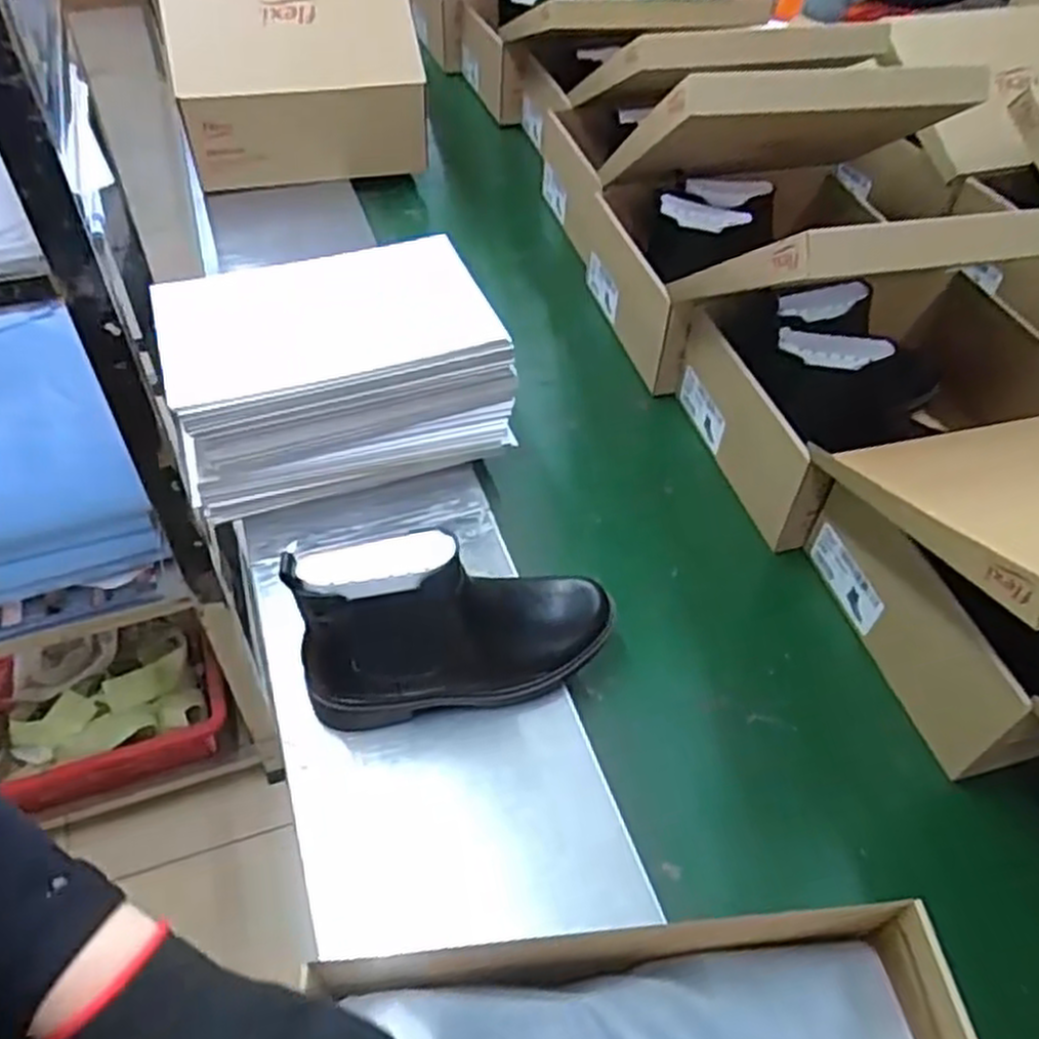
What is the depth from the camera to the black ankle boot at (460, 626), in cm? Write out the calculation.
Opposite edges: (302, 645), (609, 598)
Actual span parallel to the image plane ≈ 23.8 cm
Span in pixels = sqrt((609 - 302)^2 + (645 - 598)^2) = 311 px
Focal length ≈ 810 px
Depth = focal length * actual span / span in pixels = 810 * 23.8 / 311 = 62.0 cm
